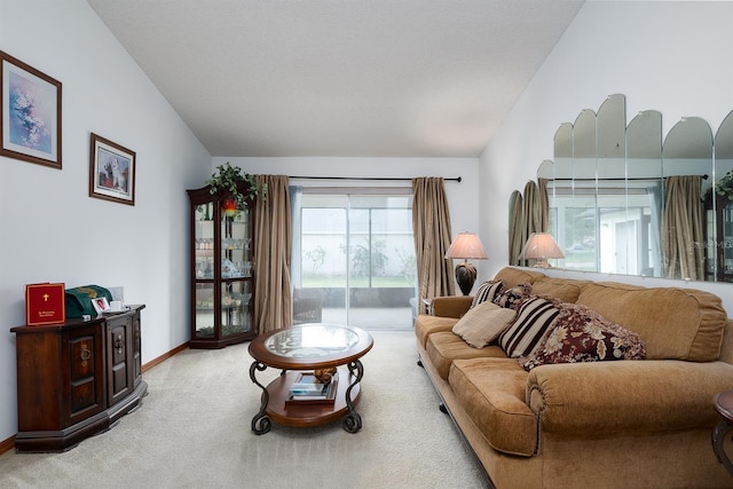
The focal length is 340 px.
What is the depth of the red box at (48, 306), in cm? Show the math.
Opposite edges: (45, 282), (45, 325)
Physical size ≈ 24.7 cm
Size in pixels = 325 − 282 = 43 px
Depth = focal length × physical size / size in pixels = 340 × 24.7 / 43 = 195.3 cm
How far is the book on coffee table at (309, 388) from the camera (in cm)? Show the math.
Opposite edges: (288, 390), (337, 390)
Physical size ≈ 31.9 cm
Size in pixels = 337 − 288 = 49 px
Depth = focal length × physical size / size in pixels = 340 × 31.9 / 49 = 221.3 cm
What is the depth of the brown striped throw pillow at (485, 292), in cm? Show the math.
Opposite edges: (470, 307), (502, 281)
Physical size ≈ 34.4 cm
Size in pixels = √((502 − 470)² + (307 − 281)²) = 41 px
Depth = focal length × physical size / size in pixels = 340 × 34.4 / 41 = 285.3 cm
